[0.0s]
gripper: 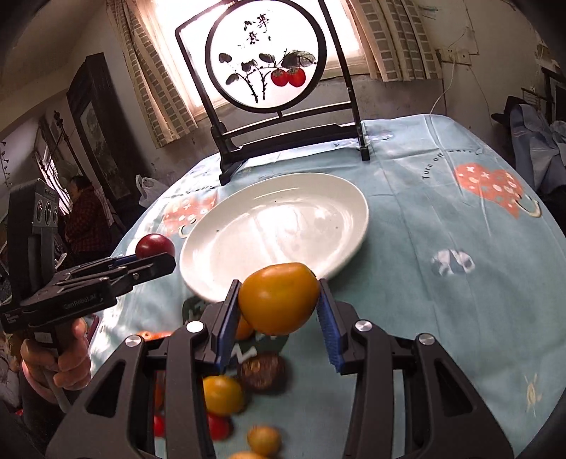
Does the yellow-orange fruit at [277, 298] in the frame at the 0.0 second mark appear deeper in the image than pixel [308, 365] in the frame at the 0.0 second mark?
no
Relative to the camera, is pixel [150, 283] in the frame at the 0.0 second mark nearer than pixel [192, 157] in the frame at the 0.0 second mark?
yes
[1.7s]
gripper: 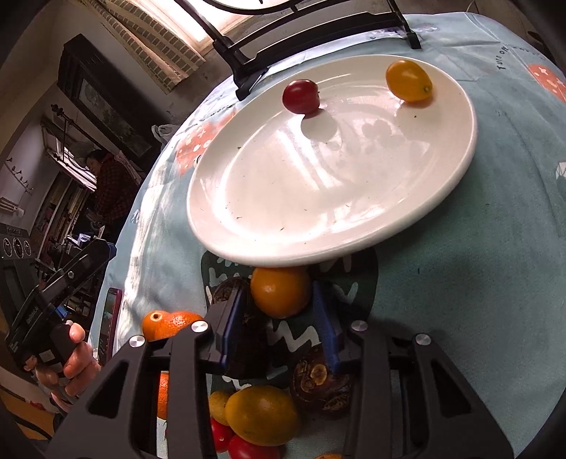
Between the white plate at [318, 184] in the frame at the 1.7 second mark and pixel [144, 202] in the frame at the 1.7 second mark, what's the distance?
roughly 369 mm
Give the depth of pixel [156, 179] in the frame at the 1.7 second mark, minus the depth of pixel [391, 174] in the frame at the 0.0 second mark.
69 mm
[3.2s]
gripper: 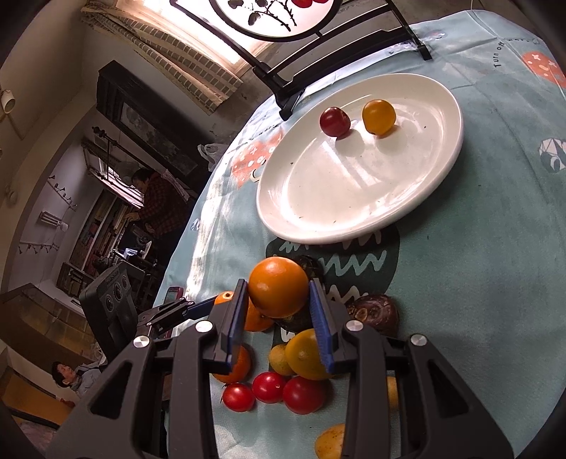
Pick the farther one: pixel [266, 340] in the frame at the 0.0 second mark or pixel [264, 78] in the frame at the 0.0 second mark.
pixel [264, 78] in the frame at the 0.0 second mark
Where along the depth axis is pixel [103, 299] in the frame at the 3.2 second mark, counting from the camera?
roughly 146 mm
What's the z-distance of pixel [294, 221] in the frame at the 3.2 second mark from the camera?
roughly 230 mm
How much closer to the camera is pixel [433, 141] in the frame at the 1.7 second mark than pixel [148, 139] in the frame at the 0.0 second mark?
1192 mm
